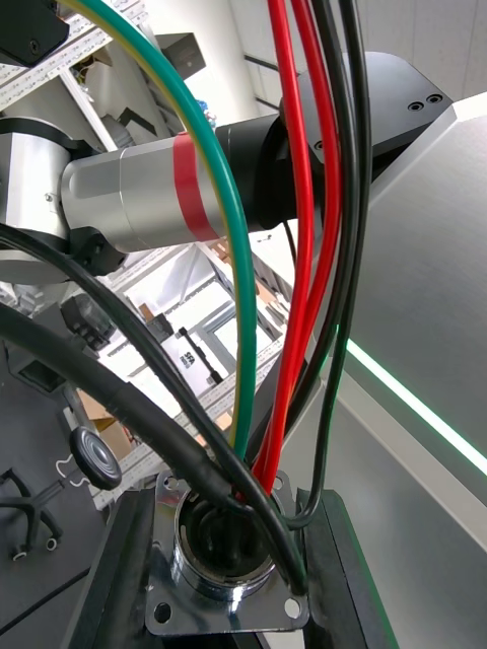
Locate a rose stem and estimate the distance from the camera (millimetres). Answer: I don't see any rose stem in this image.
Could you estimate how far the point at (255, 528) is from the camera? Answer: 90 mm
Does this frame include the flanged socket? Write 1 for yes and 0 for no. Answer: 1
